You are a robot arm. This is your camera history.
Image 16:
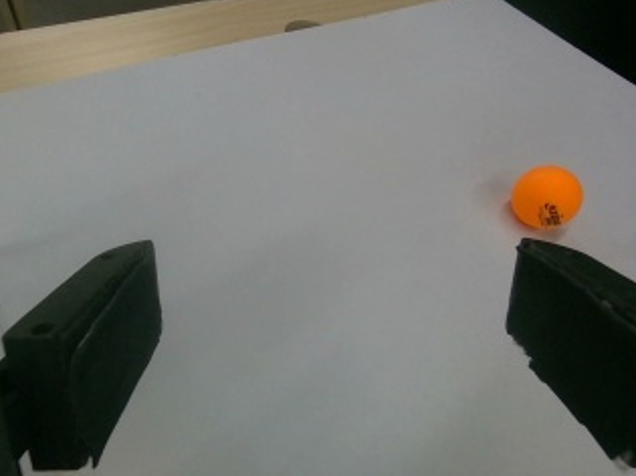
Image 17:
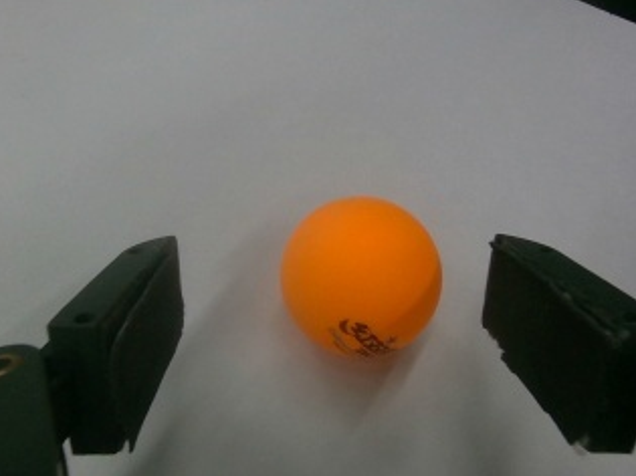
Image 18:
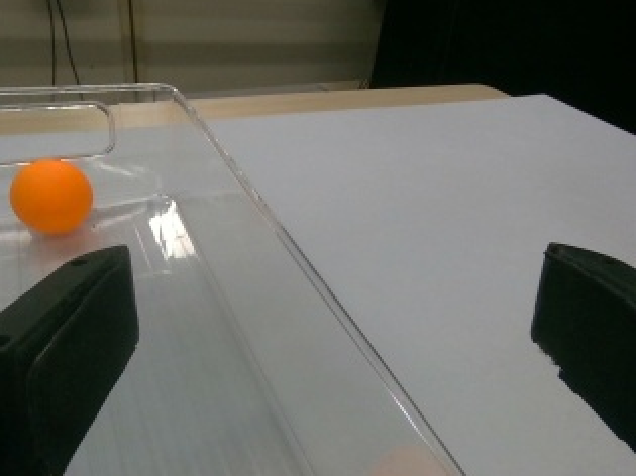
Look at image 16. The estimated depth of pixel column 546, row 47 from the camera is 46.2 cm.
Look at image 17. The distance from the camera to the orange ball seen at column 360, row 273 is 9.5 cm.
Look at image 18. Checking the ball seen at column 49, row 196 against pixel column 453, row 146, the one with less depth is the ball seen at column 49, row 196.
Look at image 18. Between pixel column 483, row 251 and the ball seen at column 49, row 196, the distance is 27.2 cm.
